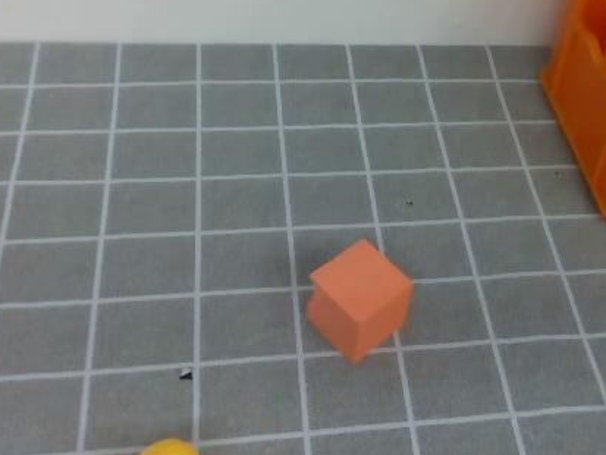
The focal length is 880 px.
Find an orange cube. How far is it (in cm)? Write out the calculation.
Location: (358, 306)
Edges: (322, 333), (393, 264)
Apparent size = sqrt((393 - 322)**2 + (333 - 264)**2) = 99 px
Actual size ~ 5.1 cm
Depth = focal length * actual size / apparent size = 880 * 5.1 / 99 = 45.3 cm
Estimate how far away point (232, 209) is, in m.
0.51
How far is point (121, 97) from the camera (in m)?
0.57
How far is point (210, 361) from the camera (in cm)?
44.2
